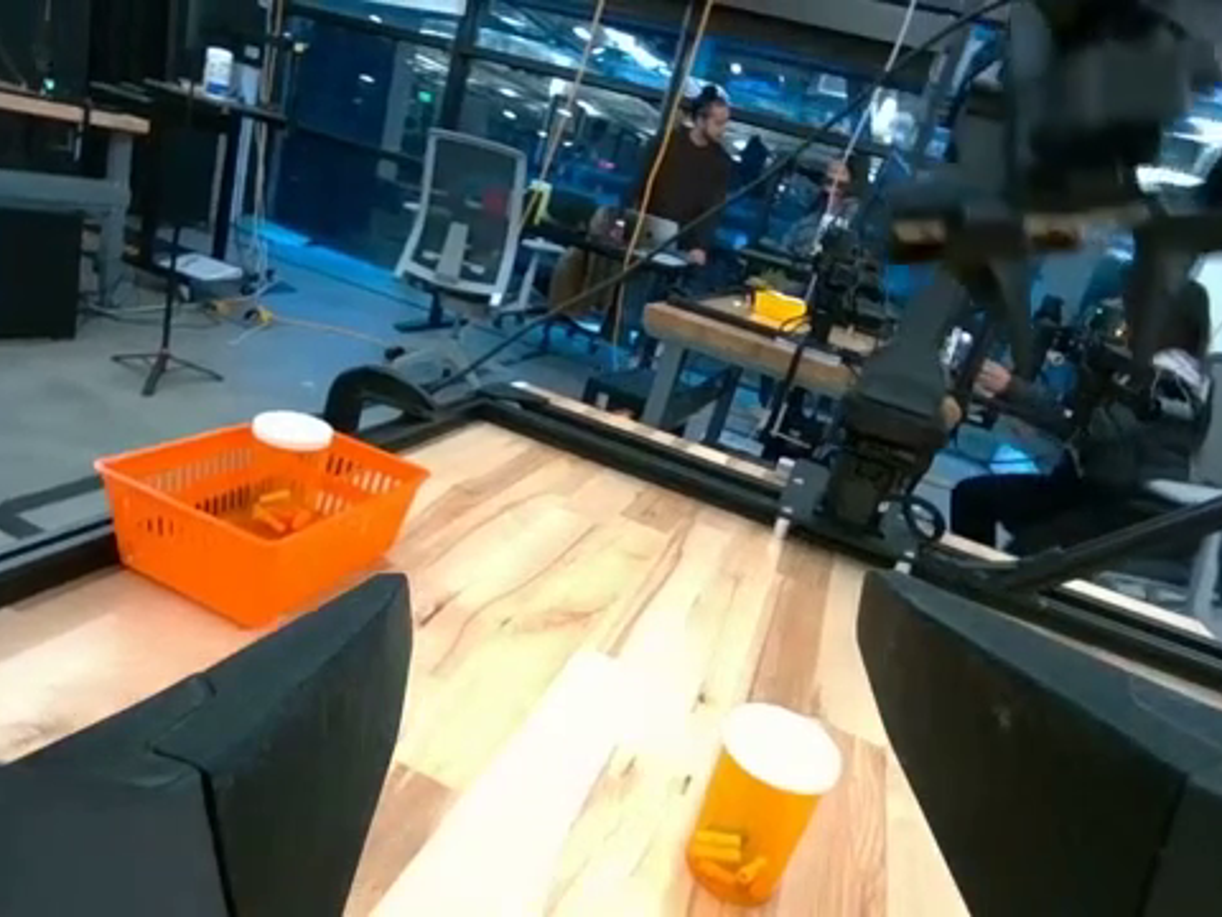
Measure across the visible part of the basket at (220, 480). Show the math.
True size ~ 15.3 cm
Edges: (121, 556), (418, 485)
Size in the image = sqrt((418 - 121)**2 + (556 - 485)**2) = 305 px
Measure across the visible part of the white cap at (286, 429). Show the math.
True size ~ 4.6 cm
Edges: (252, 425), (333, 436)
Size in the image = sqrt((333 - 252)**2 + (436 - 425)**2) = 82 px
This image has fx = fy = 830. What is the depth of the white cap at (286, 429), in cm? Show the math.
Distance from the camera = focal length * true size / size in the image = 830 * 4.6 / 82 = 46.6 cm
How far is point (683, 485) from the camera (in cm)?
77.6
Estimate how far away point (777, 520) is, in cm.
74.7
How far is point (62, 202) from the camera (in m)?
2.939
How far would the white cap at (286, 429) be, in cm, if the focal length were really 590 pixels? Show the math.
Distance from the camera = focal length * true size / size in the image = 590 * 4.6 / 82 = 33.1 cm
